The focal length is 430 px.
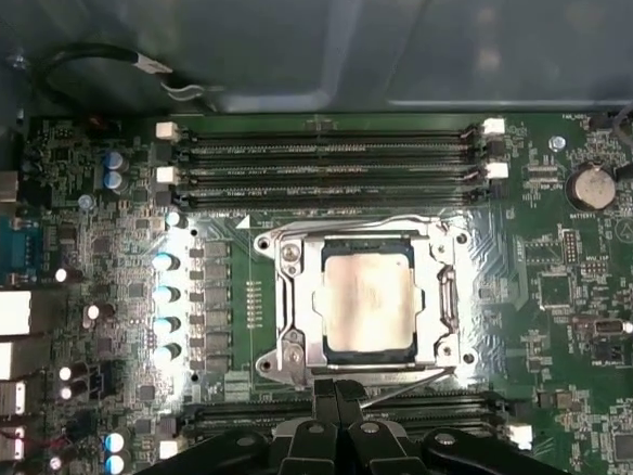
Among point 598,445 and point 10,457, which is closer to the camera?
point 10,457

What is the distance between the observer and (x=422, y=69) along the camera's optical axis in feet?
0.568

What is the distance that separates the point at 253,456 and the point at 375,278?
10.9 cm

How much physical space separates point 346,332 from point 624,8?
6.04 inches

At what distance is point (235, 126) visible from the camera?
20.6 centimetres

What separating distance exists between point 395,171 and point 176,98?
0.347 feet

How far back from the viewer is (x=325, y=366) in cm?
19.3

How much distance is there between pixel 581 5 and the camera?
5.31 inches

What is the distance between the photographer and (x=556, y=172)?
0.214 metres

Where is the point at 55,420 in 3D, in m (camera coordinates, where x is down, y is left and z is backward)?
(0.081, 0.115, -0.186)

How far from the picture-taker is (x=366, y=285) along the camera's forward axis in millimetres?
194

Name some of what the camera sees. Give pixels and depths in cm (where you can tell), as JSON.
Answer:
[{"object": "cpu cover", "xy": [289, 295], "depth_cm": 19.5}, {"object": "thin wire locking lever", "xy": [404, 385]}, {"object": "coin battery", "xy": [591, 185], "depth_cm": 20.8}]

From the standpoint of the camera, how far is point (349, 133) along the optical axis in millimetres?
206

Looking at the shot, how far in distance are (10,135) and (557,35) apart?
0.754 feet

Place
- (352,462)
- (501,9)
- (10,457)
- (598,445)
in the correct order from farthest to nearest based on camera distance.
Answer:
(598,445)
(10,457)
(501,9)
(352,462)

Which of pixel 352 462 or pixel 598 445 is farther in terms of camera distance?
pixel 598 445

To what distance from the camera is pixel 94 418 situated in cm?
18.9

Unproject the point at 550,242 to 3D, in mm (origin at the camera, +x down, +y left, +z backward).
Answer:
(2, -114, -210)
